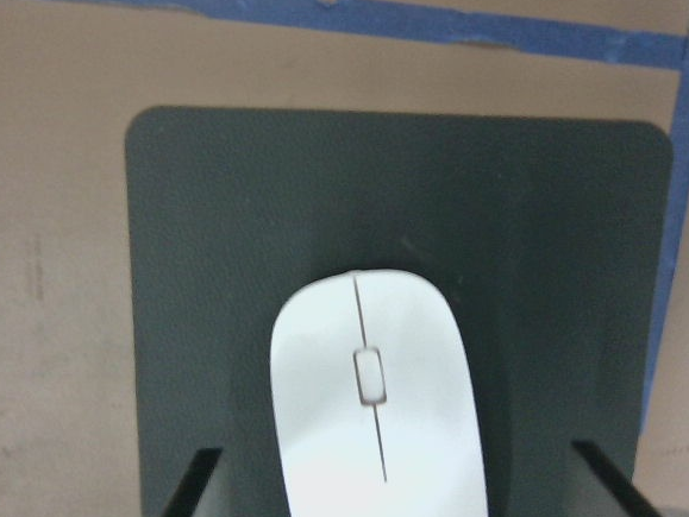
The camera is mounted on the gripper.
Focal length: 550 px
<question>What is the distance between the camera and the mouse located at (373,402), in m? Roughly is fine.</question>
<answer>Roughly 0.16 m.</answer>
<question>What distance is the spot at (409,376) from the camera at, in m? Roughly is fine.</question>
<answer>About 0.16 m from the camera.</answer>
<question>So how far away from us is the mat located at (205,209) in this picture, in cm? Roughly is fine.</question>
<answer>17 cm.</answer>
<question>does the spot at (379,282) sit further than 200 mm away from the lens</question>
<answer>No</answer>
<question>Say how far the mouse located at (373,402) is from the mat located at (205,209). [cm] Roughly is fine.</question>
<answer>Just about 8 cm.</answer>
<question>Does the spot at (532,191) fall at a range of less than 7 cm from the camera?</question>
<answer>No</answer>
